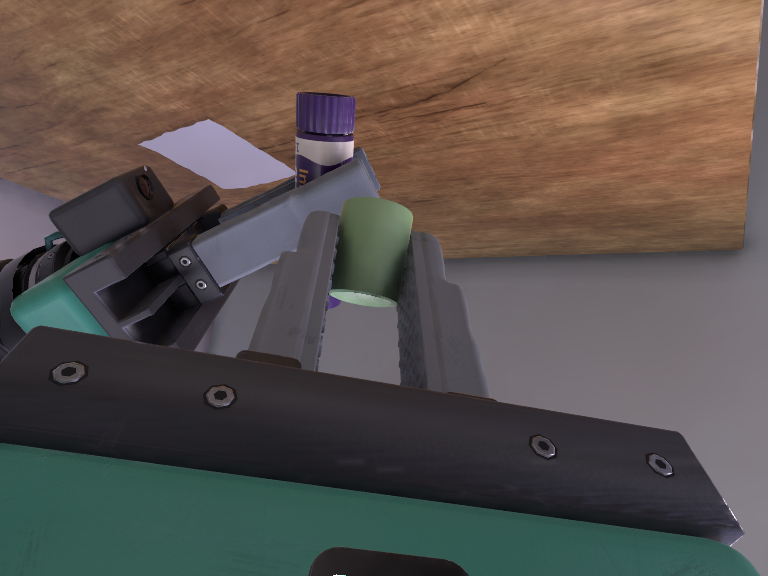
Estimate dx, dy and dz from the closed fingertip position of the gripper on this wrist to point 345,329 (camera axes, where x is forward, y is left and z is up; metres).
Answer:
(0.676, 0.062, -0.086)

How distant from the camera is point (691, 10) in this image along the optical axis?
252mm

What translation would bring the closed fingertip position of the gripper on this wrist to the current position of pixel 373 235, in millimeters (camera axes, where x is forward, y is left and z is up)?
(-19, -2, 2)

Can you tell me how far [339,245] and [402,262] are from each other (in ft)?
0.067

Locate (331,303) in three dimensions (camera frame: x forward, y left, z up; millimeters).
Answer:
(220, 24, -7)

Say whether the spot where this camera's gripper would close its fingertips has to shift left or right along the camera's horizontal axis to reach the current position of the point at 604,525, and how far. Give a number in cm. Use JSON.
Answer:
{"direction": "right", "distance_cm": 3.6}

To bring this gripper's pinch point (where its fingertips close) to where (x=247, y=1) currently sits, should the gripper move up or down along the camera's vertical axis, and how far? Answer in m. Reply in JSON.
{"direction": "up", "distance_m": 0.162}

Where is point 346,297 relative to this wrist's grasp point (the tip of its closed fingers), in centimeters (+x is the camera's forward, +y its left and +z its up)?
(-0.8, 0.7, -1.7)

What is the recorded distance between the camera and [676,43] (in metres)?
0.275

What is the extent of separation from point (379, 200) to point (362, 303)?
35mm

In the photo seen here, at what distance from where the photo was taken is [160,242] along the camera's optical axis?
0.191 metres

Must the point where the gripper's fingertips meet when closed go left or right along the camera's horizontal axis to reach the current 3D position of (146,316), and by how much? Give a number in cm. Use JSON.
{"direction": "left", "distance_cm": 7.8}

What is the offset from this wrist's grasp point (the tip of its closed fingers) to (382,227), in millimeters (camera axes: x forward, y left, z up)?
(-18, -5, 4)

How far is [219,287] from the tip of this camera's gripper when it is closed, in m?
0.071

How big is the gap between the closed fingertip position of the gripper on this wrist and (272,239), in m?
0.046

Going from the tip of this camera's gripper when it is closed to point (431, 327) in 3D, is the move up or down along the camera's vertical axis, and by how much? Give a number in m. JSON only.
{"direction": "down", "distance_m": 0.024}

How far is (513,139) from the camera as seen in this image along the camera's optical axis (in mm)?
398

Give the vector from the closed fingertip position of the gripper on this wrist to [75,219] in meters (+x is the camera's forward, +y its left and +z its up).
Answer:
(0.030, 0.119, 0.014)

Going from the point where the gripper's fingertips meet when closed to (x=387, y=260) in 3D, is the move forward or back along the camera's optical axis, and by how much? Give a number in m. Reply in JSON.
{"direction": "back", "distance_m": 0.019}

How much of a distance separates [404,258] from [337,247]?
0.021m
